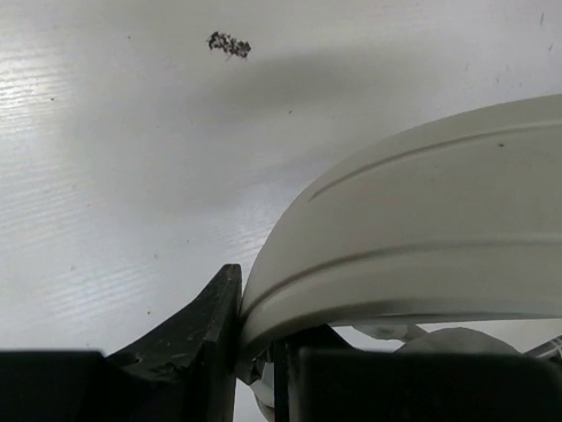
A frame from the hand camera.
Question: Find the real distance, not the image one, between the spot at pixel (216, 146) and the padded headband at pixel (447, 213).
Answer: 25.8 cm

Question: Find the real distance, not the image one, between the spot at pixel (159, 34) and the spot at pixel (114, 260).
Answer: 15.1 cm

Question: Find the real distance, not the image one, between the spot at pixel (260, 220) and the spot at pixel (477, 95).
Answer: 21.8 cm

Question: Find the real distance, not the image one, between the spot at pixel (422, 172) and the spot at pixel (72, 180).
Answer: 25.9 cm

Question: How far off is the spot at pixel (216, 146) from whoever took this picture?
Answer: 31.4 cm

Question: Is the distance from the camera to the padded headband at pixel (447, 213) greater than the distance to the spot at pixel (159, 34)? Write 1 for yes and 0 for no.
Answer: 0

